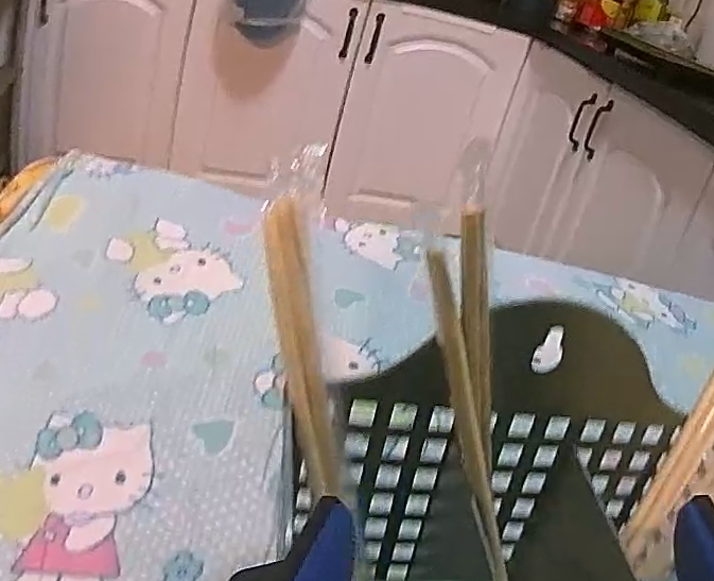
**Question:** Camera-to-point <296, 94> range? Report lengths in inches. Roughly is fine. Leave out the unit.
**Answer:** 61

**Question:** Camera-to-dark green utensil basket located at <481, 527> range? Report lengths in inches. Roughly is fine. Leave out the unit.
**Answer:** 8

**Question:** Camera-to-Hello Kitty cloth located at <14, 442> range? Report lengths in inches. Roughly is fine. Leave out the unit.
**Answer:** 12

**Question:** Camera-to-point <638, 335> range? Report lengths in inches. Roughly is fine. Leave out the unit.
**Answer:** 22

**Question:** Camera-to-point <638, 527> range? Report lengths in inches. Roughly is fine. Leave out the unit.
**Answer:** 9

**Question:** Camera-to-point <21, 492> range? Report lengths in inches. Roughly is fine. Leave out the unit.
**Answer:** 11

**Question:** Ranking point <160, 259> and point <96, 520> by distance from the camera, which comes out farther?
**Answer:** point <160, 259>

